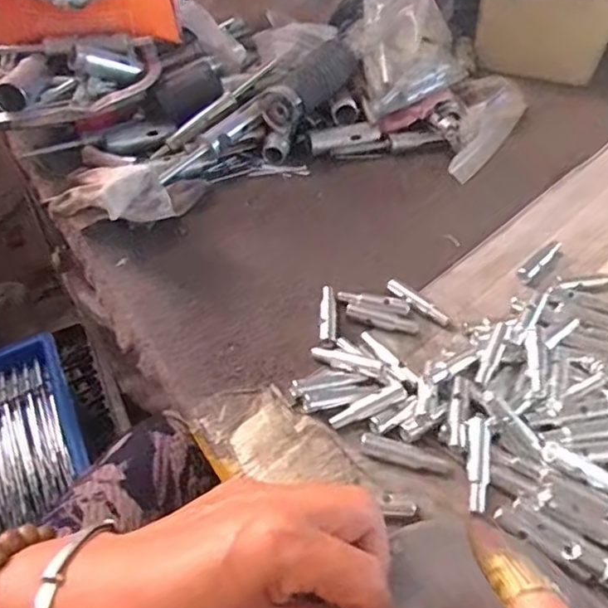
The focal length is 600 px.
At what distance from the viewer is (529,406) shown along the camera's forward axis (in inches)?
15.04

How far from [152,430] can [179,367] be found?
0.287ft

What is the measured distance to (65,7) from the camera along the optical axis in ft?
1.683

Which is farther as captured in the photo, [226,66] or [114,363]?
[114,363]

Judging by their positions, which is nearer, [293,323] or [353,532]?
[353,532]

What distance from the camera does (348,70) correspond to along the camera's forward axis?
0.567 m

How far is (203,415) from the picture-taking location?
382 millimetres

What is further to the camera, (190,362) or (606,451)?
(190,362)

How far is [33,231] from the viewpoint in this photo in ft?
4.309

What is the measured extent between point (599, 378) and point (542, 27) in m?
0.428

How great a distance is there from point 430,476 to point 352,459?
46 millimetres

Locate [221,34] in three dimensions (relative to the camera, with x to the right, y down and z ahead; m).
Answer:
(-0.087, -0.286, 0.611)

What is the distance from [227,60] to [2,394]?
1.410 ft

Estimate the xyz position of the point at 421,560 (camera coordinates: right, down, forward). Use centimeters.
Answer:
(6.0, 13.1, 32.5)

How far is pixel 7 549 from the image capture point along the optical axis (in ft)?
0.940

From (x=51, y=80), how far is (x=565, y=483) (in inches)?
20.66

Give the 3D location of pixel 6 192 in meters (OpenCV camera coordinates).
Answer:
(-0.679, -0.253, 1.303)

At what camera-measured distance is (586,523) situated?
34.1 cm

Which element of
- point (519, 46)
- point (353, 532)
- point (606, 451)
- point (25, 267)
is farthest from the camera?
point (25, 267)

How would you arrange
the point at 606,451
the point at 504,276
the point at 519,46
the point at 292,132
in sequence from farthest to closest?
the point at 519,46
the point at 292,132
the point at 504,276
the point at 606,451

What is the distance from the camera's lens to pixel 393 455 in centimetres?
36.8

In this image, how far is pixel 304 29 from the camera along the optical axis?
59.6 cm

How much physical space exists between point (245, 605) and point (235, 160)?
15.65 inches
